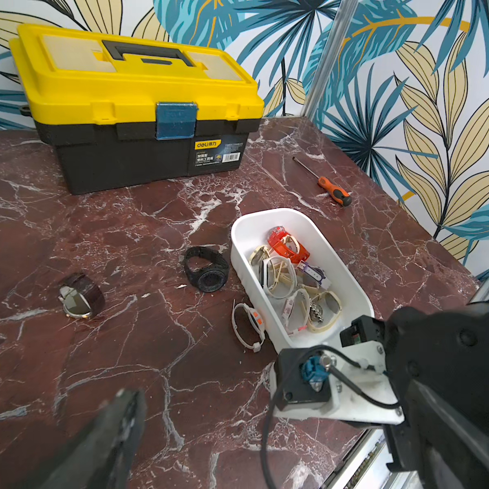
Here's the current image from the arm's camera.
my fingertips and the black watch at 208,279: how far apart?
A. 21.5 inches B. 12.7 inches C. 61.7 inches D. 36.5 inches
B. 12.7 inches

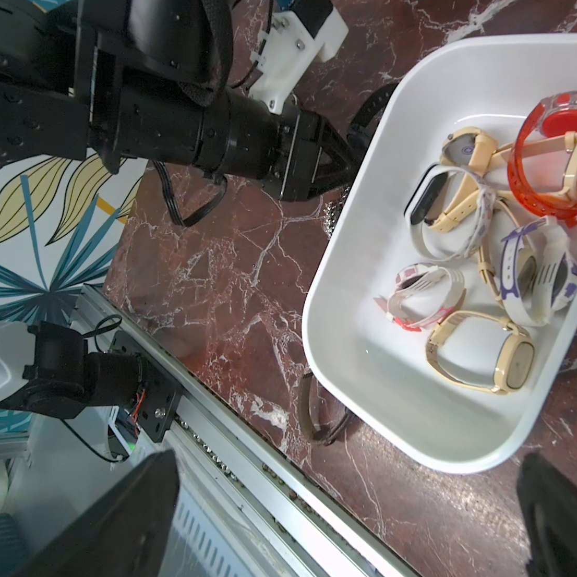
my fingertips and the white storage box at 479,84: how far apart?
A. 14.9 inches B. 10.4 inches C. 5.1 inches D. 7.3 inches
B. 10.4 inches

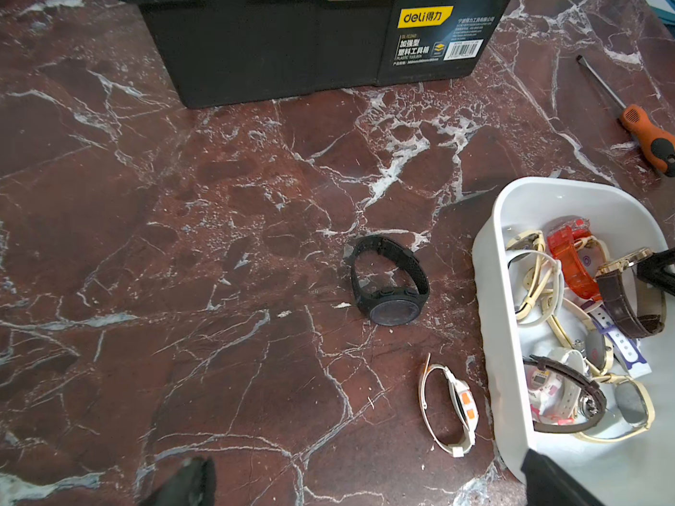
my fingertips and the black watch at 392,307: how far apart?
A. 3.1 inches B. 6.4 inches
B. 6.4 inches

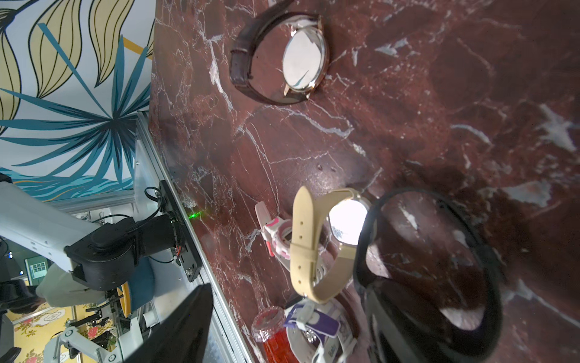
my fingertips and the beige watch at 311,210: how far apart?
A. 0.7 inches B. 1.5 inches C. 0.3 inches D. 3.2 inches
B. 1.5 inches

